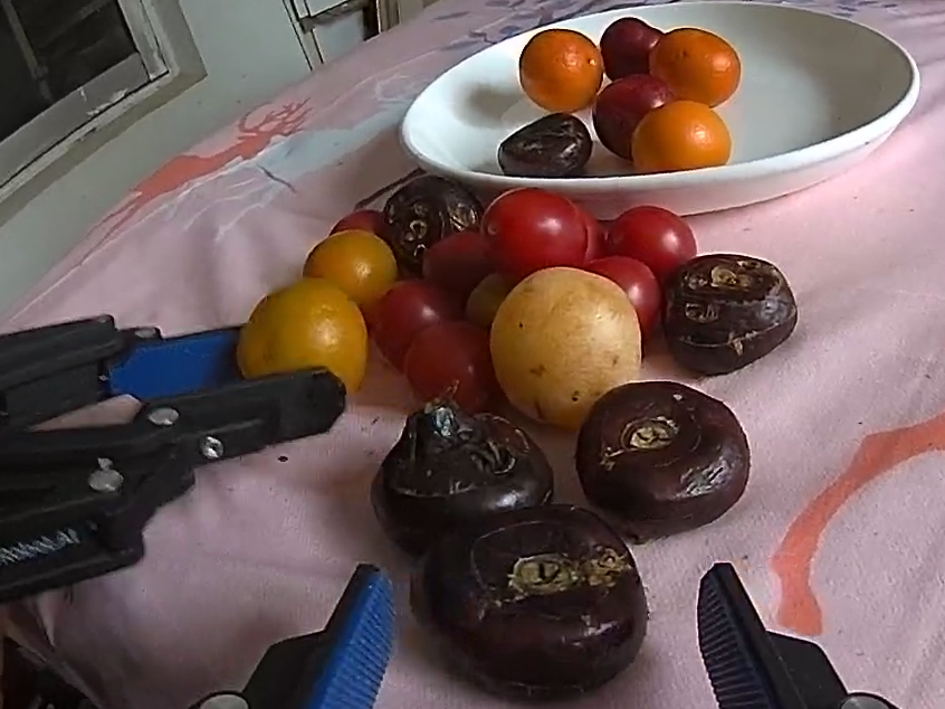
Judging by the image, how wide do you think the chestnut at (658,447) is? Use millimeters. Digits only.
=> 41
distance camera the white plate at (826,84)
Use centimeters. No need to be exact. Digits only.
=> 32
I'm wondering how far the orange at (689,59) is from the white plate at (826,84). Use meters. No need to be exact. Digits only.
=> 0.08
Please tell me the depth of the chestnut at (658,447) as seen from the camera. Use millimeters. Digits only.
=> 157
